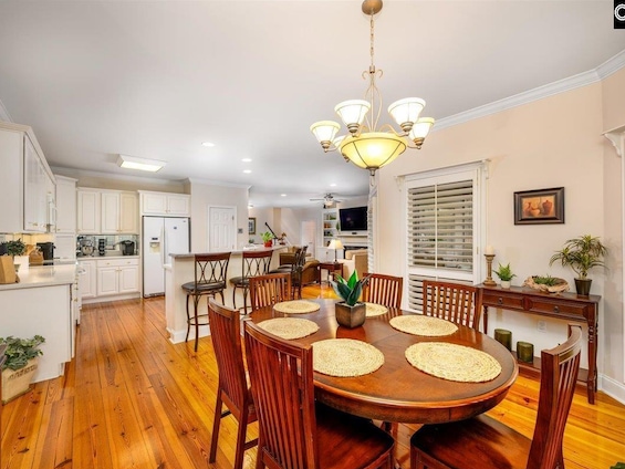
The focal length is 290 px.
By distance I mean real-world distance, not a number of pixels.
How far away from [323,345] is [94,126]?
3.76 meters

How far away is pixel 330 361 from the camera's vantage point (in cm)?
130

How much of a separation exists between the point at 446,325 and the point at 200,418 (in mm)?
1863

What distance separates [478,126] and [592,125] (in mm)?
920

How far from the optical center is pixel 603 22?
70.9 inches

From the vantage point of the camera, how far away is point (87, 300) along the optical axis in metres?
5.61

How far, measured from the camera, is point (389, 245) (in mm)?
3965

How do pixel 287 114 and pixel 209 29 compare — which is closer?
pixel 209 29

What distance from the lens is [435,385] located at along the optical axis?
1.11 metres

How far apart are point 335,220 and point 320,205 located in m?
0.89

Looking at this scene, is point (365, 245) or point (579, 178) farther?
point (365, 245)

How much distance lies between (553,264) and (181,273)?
396 centimetres

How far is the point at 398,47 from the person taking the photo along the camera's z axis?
2001 millimetres

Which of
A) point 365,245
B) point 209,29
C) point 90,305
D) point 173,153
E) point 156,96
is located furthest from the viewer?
point 365,245

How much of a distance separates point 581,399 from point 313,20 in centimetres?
342

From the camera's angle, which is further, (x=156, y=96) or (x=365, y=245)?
(x=365, y=245)

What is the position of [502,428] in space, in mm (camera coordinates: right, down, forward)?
(844, 860, 1277)

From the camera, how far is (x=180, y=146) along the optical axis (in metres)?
4.19

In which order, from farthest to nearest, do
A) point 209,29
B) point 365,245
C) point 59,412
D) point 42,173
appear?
point 365,245, point 42,173, point 59,412, point 209,29

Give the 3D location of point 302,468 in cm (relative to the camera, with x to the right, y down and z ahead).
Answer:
(-3, 84, 105)

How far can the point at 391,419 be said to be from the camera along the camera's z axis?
104 cm

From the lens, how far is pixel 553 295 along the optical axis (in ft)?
7.84

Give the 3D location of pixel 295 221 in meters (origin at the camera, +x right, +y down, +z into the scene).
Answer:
(-0.72, -0.55, 12.83)
